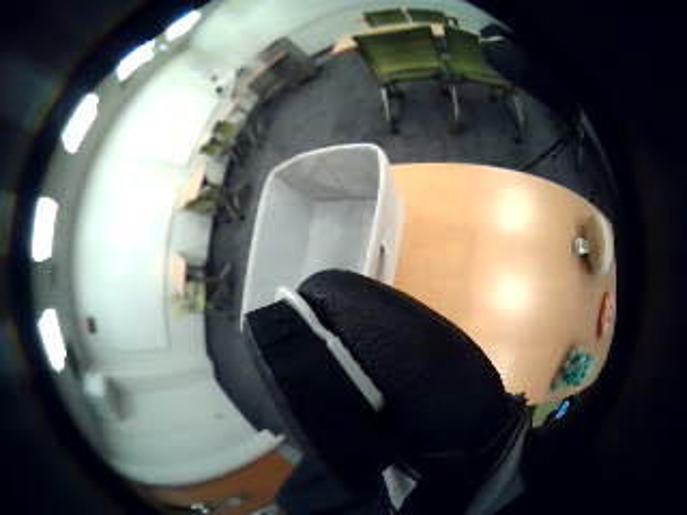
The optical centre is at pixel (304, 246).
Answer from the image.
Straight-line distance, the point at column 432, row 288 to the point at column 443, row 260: 2 inches.
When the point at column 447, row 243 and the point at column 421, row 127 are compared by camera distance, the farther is the point at column 421, row 127.
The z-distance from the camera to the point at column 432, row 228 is 11 inches.
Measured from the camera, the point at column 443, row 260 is 10 inches away.
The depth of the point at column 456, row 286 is 9 inches.
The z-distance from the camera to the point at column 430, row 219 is 11 inches.
